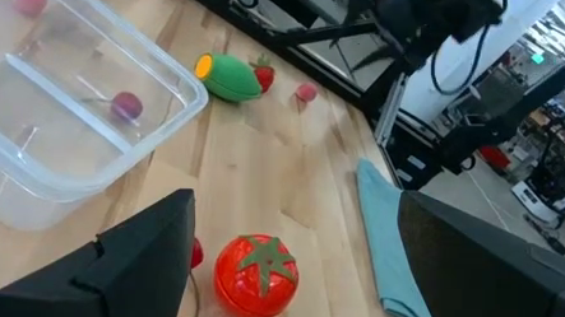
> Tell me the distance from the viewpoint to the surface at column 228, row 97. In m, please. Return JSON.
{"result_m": 0.486}
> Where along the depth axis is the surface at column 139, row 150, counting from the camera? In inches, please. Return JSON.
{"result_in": 9.1}
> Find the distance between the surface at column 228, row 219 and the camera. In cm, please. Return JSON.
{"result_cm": 35.1}
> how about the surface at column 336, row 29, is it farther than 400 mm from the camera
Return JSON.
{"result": true}
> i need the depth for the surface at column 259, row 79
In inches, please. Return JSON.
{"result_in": 22.5}
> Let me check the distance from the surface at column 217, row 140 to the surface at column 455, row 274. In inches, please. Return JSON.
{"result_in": 14.1}
